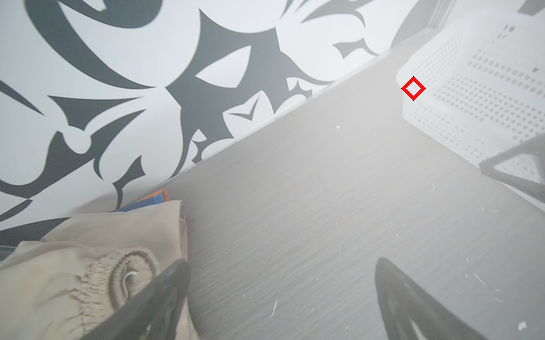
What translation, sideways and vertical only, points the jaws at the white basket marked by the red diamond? Right by 23.7 cm and up by 4.8 cm.
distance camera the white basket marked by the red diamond 33.1 cm.
